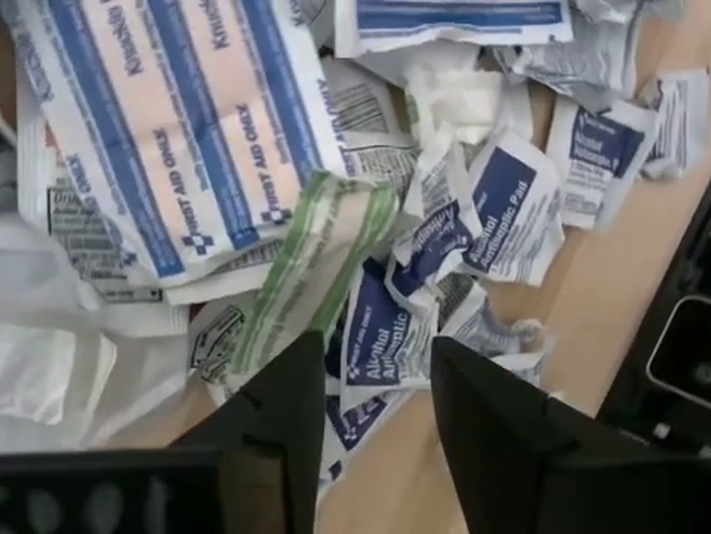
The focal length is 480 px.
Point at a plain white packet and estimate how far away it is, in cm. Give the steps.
Position in the image: (677, 95)
Endpoints: (676, 71), (676, 178)
Size in the image = 178 − 71 = 107 px
Physical size ≈ 4.3 cm
Distance = focal length × physical size / size in the image = 480 × 4.3 / 107 = 19.3 cm
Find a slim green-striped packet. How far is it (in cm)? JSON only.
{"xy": [347, 208], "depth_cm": 10.1}
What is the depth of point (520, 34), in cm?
13.8
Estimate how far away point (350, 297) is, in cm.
13.0
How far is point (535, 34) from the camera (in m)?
0.140
